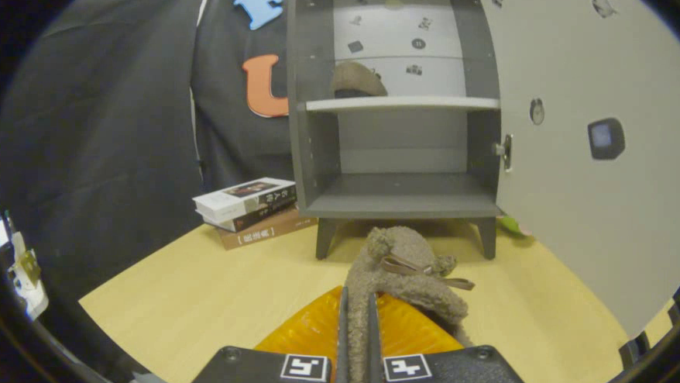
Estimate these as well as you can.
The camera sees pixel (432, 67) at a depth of 0.56 m.
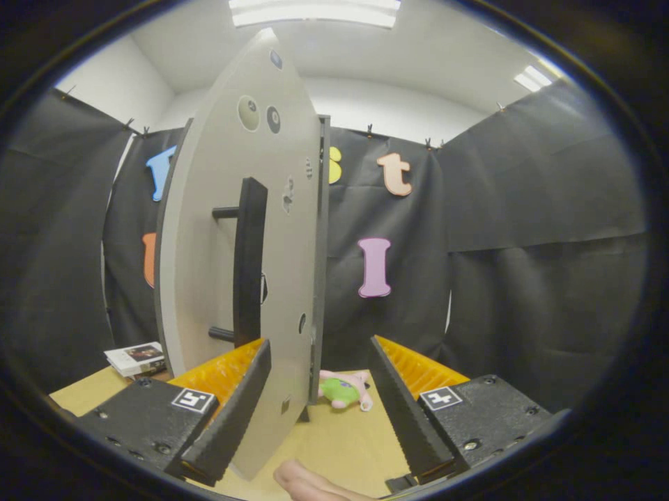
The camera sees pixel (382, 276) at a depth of 1.03 m.
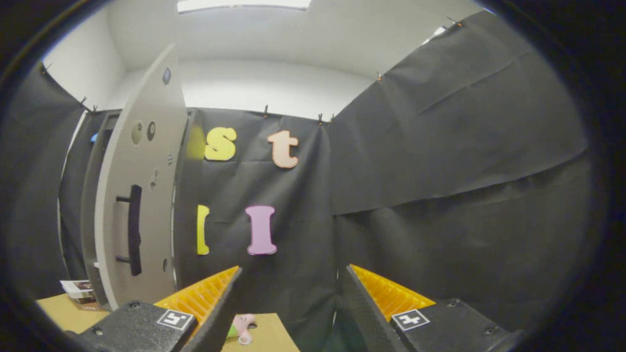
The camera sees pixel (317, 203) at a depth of 1.21 m.
